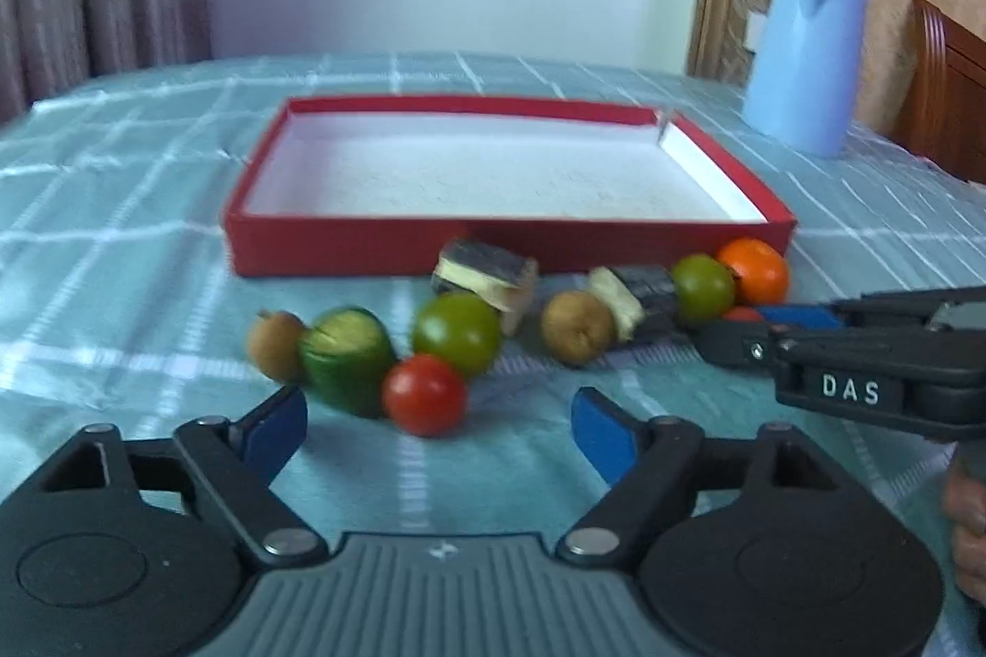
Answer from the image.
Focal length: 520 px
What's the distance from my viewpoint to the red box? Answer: Roughly 318mm.
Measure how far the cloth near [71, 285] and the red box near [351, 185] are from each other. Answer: Roughly 181mm.
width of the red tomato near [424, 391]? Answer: Roughly 27mm.
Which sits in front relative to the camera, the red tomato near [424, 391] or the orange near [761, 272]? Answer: The red tomato.
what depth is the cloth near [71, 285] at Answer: Roughly 223mm.
